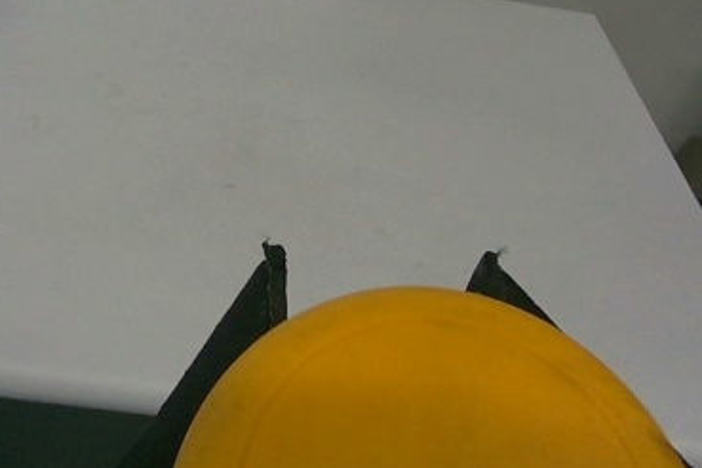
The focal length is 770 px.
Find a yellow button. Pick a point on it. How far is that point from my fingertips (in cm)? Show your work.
Where the fingertips would meet: pixel (371, 295), depth ≈ 10.1 cm
Yellow button: pixel (434, 430), depth ≈ 6.6 cm
Forward = object depth - fingertip depth = 6.6 - 10.1 = -3.5 cm
Right of the fingertips ≈ 0.2 cm
Down from the fingertips ≈ 0.4 cm
Distance = sqrt(forward^2 + right^2 + down^2) = sqrt((-3.5)^2 + 0.2^2 + 0.4^2) = 3.5 cm
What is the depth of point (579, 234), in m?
0.531
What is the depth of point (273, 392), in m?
0.068
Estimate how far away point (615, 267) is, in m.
0.514
